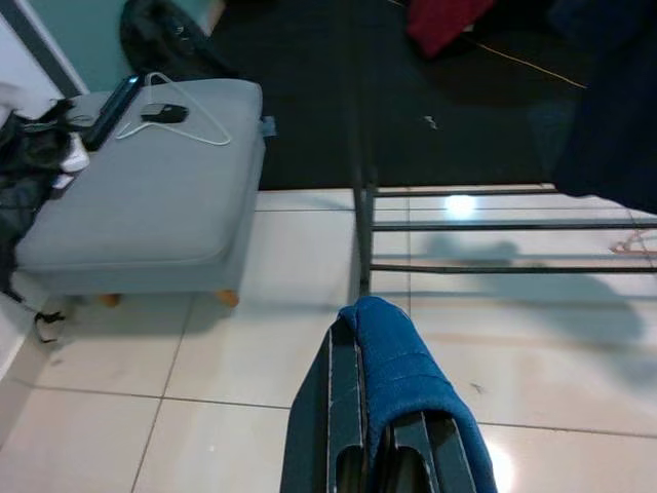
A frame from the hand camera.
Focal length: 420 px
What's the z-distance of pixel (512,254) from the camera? I'd estimate 1044 mm.
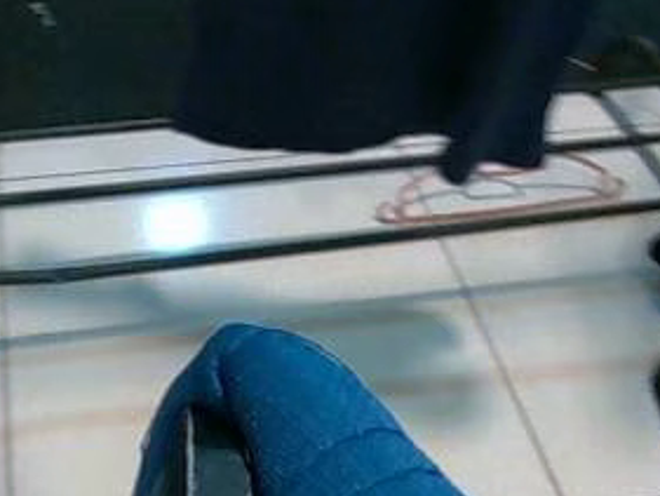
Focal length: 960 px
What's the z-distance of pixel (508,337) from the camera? I'd estimate 1172 mm.
